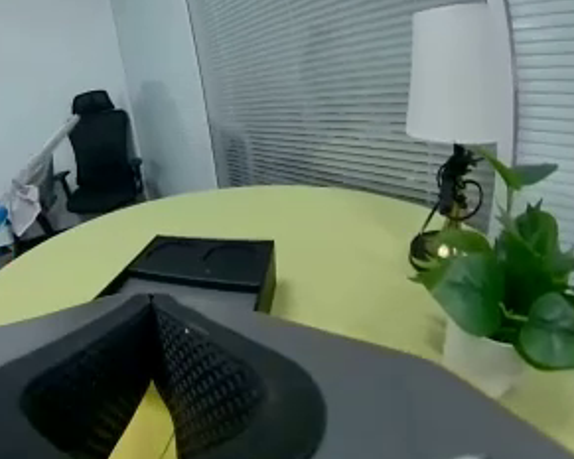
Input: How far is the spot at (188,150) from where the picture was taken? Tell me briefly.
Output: Roughly 1.5 m.
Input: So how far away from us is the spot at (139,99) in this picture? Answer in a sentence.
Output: The camera is 1.7 m from the spot at (139,99).
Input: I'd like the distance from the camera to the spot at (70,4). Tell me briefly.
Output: Maybe 1.4 m.
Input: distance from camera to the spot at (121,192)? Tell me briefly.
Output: 1.8 m or so.
